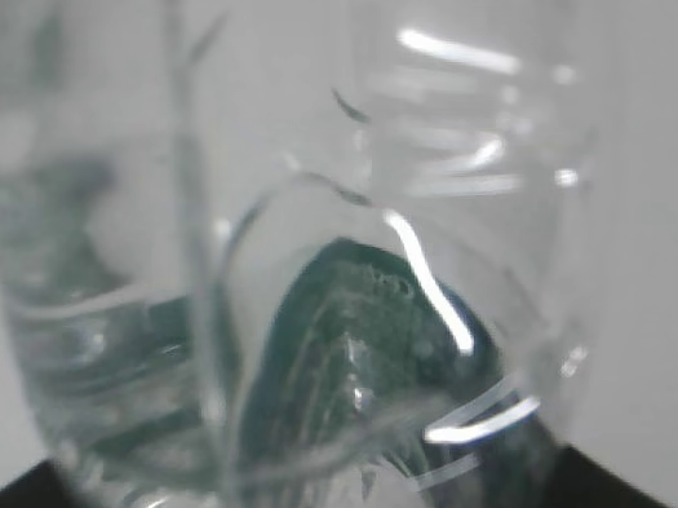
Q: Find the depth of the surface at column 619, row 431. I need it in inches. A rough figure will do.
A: 11 inches
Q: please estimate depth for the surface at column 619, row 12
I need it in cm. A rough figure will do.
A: 33 centimetres
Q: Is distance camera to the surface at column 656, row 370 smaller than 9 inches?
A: No
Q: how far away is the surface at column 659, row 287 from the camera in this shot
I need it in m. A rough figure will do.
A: 0.30 metres
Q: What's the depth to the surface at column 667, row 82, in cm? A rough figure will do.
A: 31 centimetres
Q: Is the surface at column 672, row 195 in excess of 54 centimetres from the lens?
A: No
